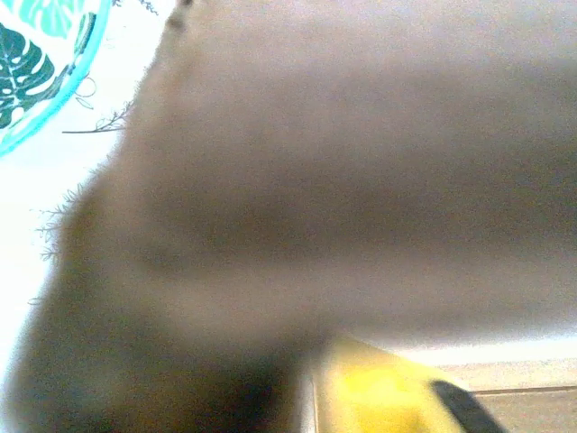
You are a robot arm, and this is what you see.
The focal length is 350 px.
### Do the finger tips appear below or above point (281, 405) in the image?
above

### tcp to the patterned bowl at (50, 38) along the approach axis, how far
about 7.0 centimeters

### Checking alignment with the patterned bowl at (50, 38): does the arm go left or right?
left

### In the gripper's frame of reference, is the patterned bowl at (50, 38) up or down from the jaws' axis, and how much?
up by 7.5 centimeters

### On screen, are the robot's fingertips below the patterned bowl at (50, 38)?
yes

